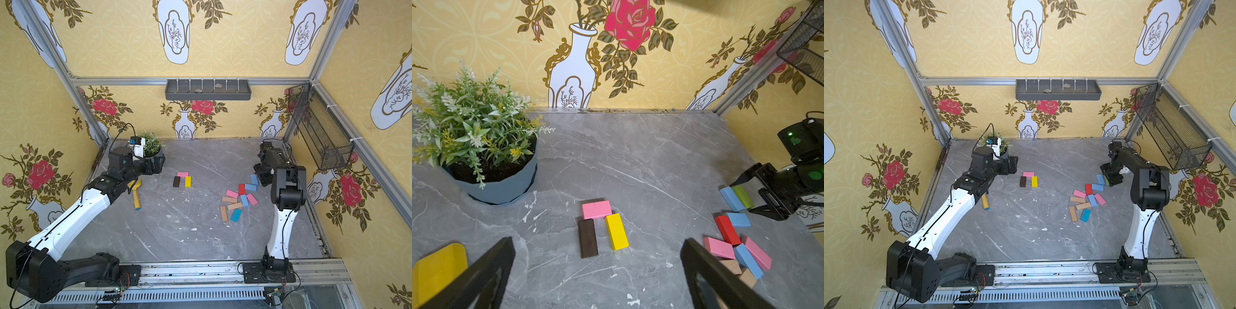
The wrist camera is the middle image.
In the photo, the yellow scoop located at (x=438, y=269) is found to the left of the gripper.
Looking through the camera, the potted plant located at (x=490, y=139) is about eight inches away.
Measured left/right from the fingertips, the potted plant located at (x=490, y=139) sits five inches to the left.
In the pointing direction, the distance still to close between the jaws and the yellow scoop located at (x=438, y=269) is three inches.
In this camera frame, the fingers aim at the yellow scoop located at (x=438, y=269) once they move down.
